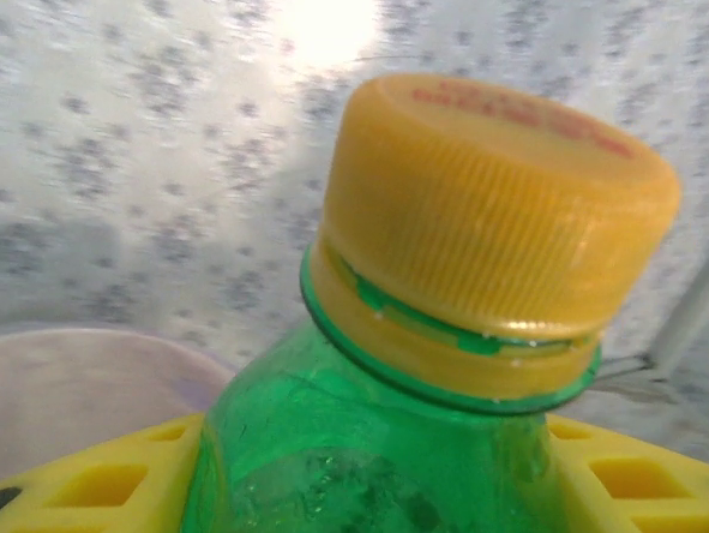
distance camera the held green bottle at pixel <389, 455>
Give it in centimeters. About 6.8 centimeters from the camera.
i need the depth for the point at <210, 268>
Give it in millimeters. About 426 millimeters.
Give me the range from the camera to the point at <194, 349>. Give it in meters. Depth: 0.290 meters.
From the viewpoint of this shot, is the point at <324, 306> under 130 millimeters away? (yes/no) yes
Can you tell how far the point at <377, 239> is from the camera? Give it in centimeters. About 6.6 centimeters.
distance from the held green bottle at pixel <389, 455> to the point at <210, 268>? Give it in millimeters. roughly 383 millimeters
